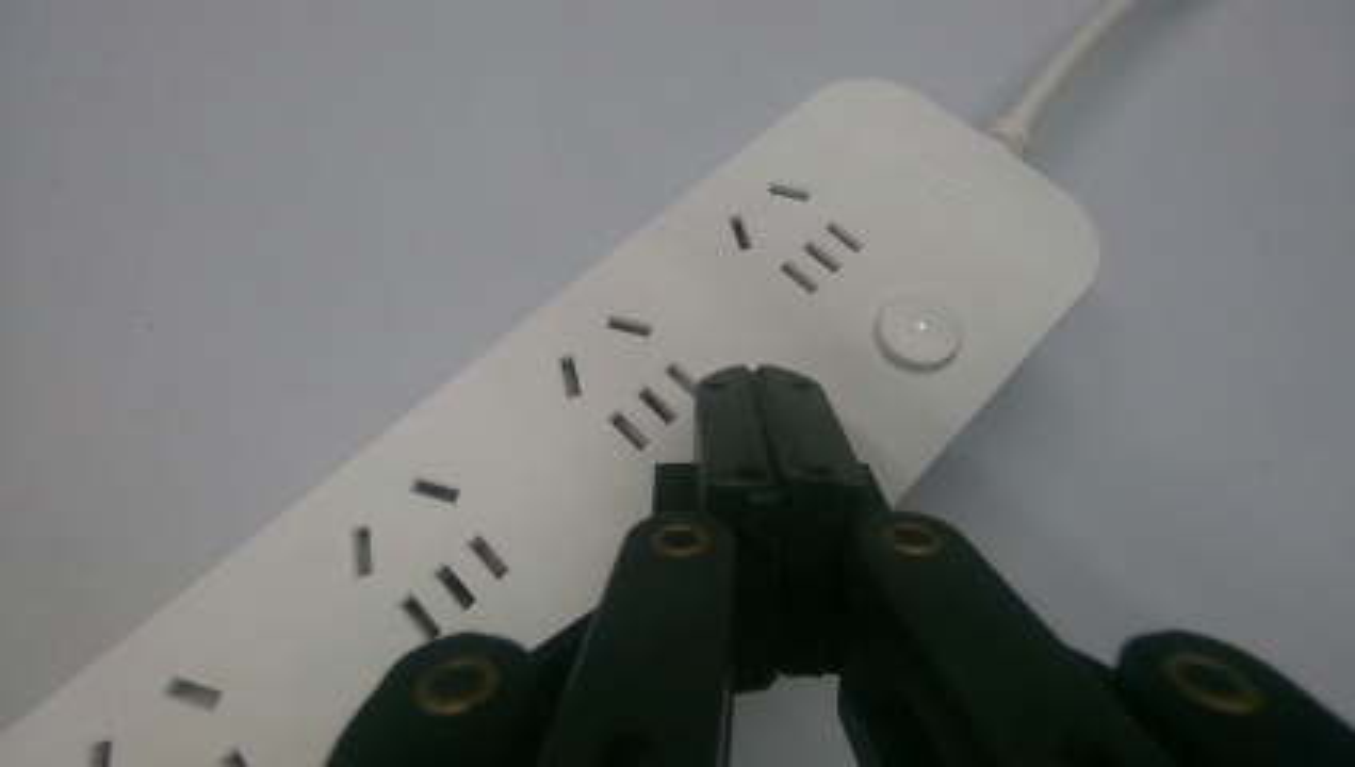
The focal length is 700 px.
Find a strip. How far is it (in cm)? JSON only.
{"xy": [528, 480], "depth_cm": 11.1}
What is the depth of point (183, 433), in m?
0.146
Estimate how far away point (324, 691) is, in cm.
9.8
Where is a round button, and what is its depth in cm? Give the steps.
Pixel: (918, 330)
Edge pixels: (888, 303), (947, 362)
Apparent size = √((947 - 888)² + (362 - 303)²) = 83 px
Real size ≈ 1.4 cm
Depth = focal length · real size / apparent size = 700 · 1.4 / 83 = 11.8 cm
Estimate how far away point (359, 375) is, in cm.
15.2
